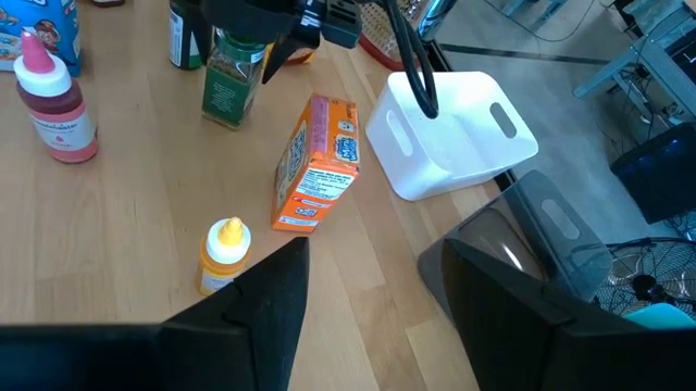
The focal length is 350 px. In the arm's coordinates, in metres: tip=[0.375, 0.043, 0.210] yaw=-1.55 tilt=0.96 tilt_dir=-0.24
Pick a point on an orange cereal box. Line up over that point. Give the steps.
Orange cereal box: pixel (315, 163)
Where the gripper would land: (261, 351)
Error right in the picture ≈ 0.005 m
Error up in the picture ≈ 0.111 m
Picture right, in the arm's axes = (cos(yaw), sin(yaw)) = (cos(-1.55), sin(-1.55)) = (0.021, -1.000)
Picture up, in the arm's axes = (-sin(yaw), cos(yaw)) = (1.000, 0.021)
Move = error right × picture right + error up × picture up = 0.005 × (0.021, -1.000) + 0.111 × (1.000, 0.021) = (0.111, -0.003) m
Target = tip + move = (0.375, 0.043) + (0.111, -0.003) = (0.486, 0.040) m
Length of the move = √(0.111² + (-0.003)²) = 0.111 m
Lined up before moving (within 0.02 m)? 0.111 ≥ 0.02, so no
